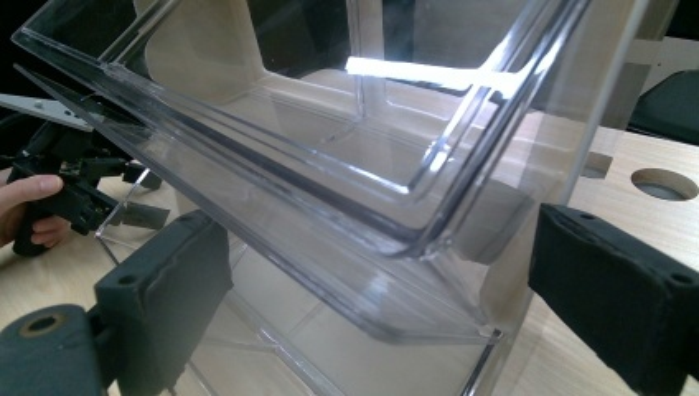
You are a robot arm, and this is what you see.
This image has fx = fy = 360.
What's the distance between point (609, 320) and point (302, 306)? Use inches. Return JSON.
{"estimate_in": 9.3}
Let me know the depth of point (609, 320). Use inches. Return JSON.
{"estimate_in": 2.9}
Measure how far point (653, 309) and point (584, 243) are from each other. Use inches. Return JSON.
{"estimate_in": 0.7}
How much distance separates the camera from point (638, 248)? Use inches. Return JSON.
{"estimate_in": 2.9}
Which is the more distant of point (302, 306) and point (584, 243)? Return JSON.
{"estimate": "point (302, 306)"}
